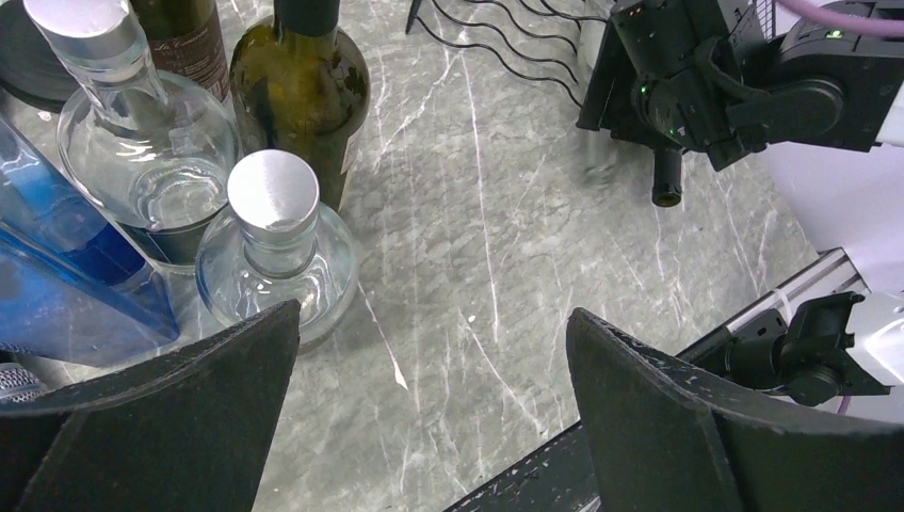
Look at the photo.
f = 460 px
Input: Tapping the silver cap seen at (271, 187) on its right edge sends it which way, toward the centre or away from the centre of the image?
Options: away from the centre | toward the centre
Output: away from the centre
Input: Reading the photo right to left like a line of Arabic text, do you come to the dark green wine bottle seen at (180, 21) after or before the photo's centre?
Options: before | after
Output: after
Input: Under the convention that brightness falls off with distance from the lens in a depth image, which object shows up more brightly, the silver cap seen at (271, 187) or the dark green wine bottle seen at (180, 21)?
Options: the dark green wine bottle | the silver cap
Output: the silver cap
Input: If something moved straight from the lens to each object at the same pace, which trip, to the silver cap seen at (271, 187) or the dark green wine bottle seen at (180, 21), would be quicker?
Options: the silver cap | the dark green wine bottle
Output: the silver cap
